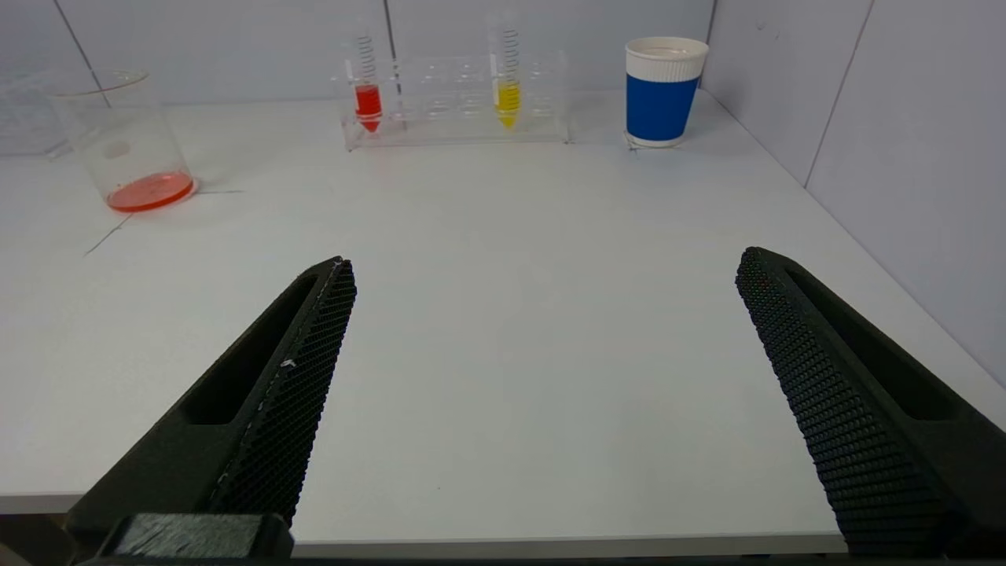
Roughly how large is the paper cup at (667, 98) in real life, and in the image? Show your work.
Actual size ~ 10.9 cm
Edges: (667, 37), (667, 146)
Apparent size = 146 - 37 = 109 px
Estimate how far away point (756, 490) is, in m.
0.226
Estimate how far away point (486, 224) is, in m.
0.413
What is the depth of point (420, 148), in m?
0.539
